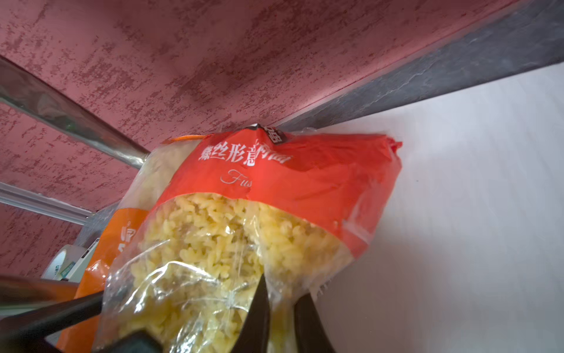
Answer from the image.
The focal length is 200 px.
Q1. Tell me how far into the scene point x=482, y=50 sits, measured from the camera. Reply in plain English.
A1. Point x=482, y=50 appears at a camera distance of 22.6 cm.

Q2. Tell me how far into the scene point x=104, y=203 sits, measured from the camera. Reply in plain English.
A2. Relative to the camera, point x=104, y=203 sits at a depth of 62.5 cm.

Q3. As seen in the photo, which lies farther from the camera: point x=219, y=234 or point x=434, y=90? Reply in plain English.
A3. Between point x=219, y=234 and point x=434, y=90, the one lying at greater depth is point x=434, y=90.

